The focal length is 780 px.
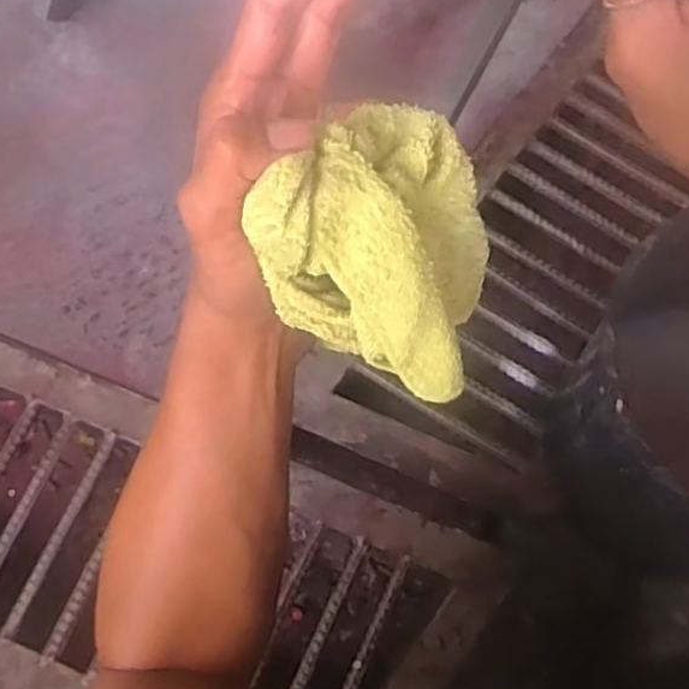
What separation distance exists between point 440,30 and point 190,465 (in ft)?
2.906

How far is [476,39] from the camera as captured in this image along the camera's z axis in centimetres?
84.3

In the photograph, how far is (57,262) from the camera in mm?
916

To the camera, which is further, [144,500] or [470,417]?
[470,417]

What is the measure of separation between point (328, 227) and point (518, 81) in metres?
0.882

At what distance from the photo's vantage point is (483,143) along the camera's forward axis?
1035 mm

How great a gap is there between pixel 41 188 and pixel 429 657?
698 mm

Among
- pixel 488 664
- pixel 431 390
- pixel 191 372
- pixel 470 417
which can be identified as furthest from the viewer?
pixel 470 417

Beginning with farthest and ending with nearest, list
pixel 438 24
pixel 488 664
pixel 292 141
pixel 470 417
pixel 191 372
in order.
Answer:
pixel 438 24 > pixel 470 417 > pixel 488 664 > pixel 191 372 > pixel 292 141

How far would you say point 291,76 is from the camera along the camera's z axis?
31.0cm

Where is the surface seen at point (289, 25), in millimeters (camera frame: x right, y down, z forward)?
(-21, -122, 298)

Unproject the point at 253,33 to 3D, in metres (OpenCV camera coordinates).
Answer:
(-0.035, -0.118, 0.293)

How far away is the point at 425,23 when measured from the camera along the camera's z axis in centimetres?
107.7

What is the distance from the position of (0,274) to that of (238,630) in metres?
0.663

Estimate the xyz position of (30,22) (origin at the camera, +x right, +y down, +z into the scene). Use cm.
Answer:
(-41.5, -42.6, 102.0)

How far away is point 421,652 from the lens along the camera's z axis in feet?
2.662

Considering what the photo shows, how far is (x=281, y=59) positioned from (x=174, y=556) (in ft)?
0.747

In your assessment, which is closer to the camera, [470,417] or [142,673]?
[142,673]

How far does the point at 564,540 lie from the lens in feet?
2.765

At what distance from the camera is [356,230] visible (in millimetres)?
272

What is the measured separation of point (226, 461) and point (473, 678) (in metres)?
0.581

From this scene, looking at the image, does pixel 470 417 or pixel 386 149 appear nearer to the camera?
pixel 386 149

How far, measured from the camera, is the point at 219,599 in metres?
0.376
